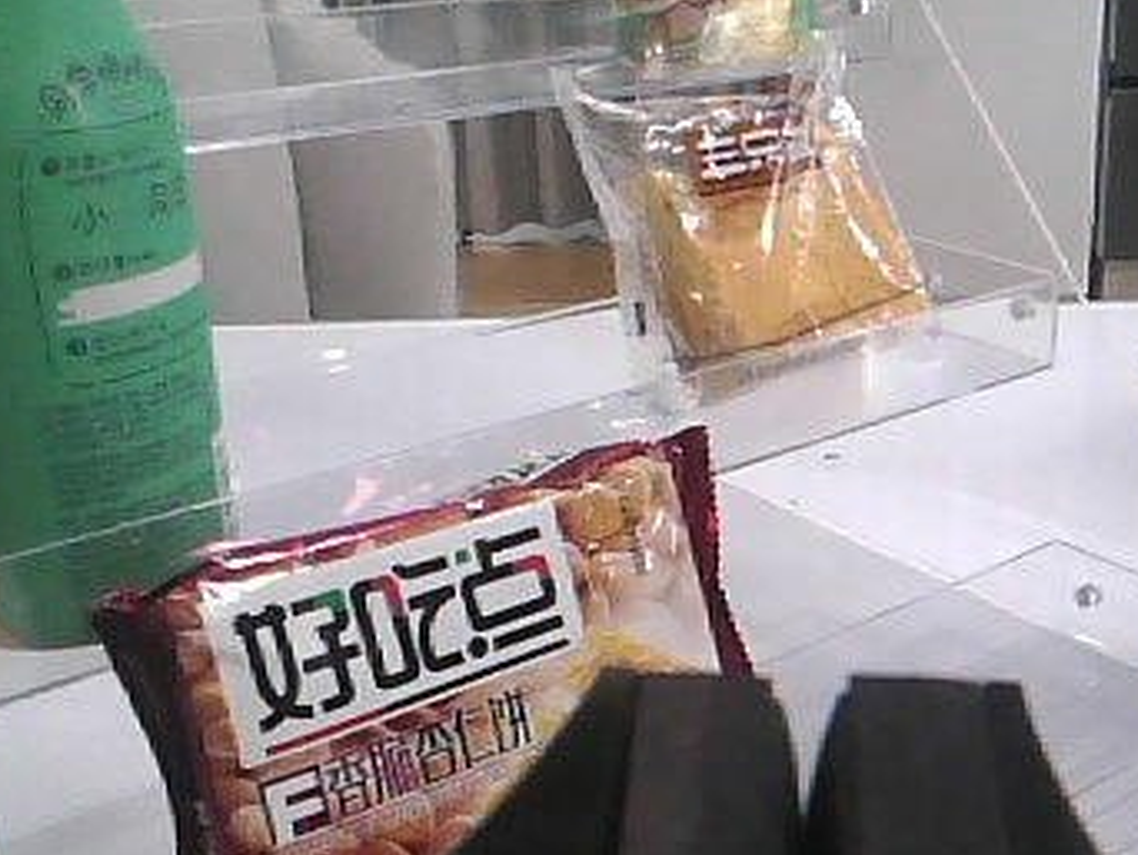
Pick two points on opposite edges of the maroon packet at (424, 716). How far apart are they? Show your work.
Physical span: about 13.4 cm
Edge pixels: (171, 796), (729, 621)
Span in the image = sqrt((729 - 171)^2 + (796 - 621)^2) = 585 px
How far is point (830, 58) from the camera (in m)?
0.527
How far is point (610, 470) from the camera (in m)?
0.381
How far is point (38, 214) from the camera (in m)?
0.324
